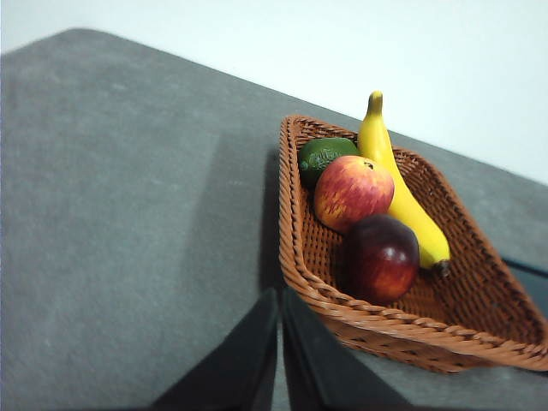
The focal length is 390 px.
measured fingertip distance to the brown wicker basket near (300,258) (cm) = 11.3
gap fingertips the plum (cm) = 16.5
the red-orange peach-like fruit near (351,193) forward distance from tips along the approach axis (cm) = 21.3
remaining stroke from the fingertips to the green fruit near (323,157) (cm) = 27.8
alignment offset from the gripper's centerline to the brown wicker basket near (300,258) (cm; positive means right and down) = 1.1, 4.1
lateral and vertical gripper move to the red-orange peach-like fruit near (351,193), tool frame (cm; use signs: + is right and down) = 6.0, 3.6
